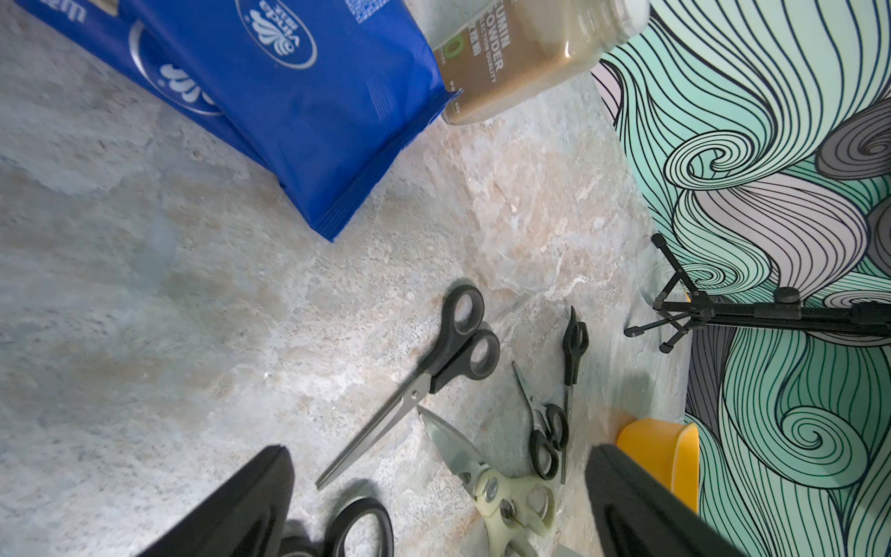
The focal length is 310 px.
* **the blue pouch at (x=311, y=82) lateral side vs the fingertips:** left
* **the small black scissors at (x=549, y=418) distance along gripper axis (cm):** 13.9
* **end effector tip to the large scissors at (x=456, y=358) distance (cm):** 10.6
* **the small black scissors at (x=549, y=418) left or right of hand:** right
* **the blue pouch at (x=311, y=82) approach depth from the fingertips (cm):** 7.6
